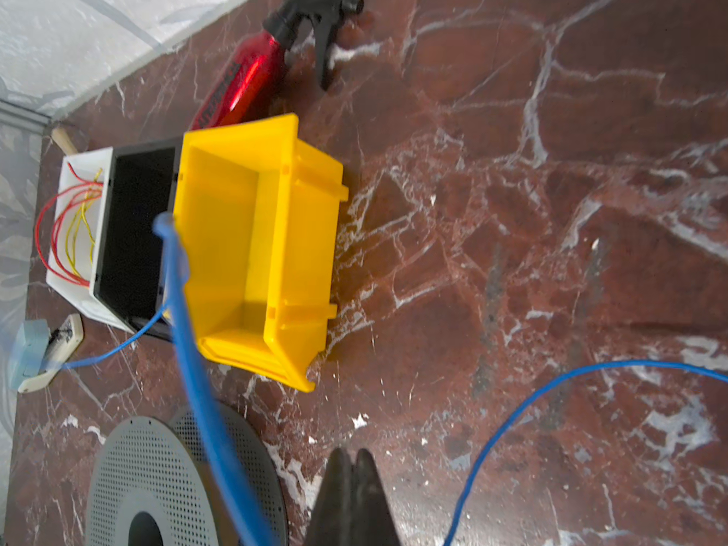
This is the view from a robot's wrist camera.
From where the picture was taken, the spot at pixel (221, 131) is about 27 cm away.
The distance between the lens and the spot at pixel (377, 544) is 7 cm.
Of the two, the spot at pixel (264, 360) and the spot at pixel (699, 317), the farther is the spot at pixel (264, 360).
